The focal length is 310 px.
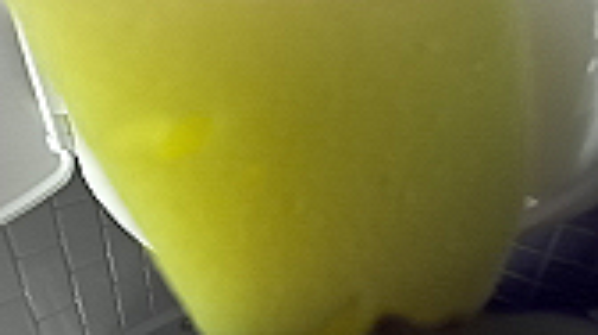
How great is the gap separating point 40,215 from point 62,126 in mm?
397

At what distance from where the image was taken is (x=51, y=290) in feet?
2.21

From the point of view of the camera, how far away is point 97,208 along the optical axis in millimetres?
710

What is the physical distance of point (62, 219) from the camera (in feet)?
2.16

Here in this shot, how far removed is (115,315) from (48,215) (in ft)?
1.09

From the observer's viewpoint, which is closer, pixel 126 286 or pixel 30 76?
pixel 30 76

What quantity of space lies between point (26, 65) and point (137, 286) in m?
0.67

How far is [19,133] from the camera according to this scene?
13.42 inches

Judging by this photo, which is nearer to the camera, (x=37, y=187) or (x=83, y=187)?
(x=37, y=187)

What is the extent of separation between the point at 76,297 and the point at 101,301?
6.3cm

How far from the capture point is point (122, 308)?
0.81 meters

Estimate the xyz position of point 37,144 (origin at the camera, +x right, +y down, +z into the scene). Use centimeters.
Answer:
(-28.8, -2.9, 35.1)

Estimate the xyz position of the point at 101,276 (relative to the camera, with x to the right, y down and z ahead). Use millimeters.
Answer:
(-460, 258, 753)

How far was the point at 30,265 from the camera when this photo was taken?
0.63 m

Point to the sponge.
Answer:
(293, 162)

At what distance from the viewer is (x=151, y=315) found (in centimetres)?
88.8

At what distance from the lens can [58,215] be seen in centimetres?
65.4
